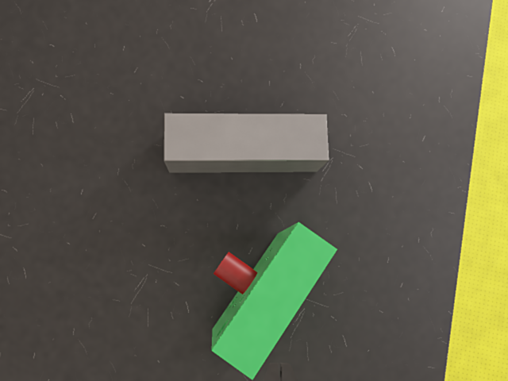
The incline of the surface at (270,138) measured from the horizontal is 0 degrees.
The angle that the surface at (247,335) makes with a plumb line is 90 degrees.
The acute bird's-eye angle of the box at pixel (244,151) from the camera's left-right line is 1 degree.
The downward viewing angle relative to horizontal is 79 degrees.
